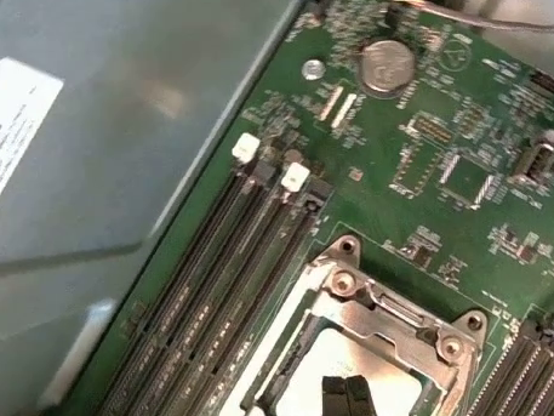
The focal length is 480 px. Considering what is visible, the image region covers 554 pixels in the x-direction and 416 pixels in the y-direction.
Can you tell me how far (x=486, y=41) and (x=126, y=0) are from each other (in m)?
0.142

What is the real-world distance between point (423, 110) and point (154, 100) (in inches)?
4.10

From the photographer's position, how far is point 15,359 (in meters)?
0.148

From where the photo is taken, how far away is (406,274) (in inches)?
7.08

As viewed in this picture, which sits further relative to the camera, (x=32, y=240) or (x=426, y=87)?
(x=426, y=87)

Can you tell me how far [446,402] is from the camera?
175 millimetres

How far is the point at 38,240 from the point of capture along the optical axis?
113mm

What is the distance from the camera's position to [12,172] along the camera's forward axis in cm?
9.2

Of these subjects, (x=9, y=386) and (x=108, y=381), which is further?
(x=108, y=381)

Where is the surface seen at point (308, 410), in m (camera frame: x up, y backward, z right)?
(-0.074, -0.174, 0.012)

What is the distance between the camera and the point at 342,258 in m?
0.181

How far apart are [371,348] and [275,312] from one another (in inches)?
1.50

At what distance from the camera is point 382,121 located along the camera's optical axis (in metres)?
0.182

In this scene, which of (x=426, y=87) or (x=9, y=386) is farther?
(x=426, y=87)

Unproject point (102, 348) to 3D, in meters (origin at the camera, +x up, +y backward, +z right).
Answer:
(-0.054, -0.192, -0.067)

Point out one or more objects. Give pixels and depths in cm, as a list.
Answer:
- silver cpu cover [395, 324]: 17.4 cm

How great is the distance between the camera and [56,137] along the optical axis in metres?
0.097

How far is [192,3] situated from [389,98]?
9.3 centimetres
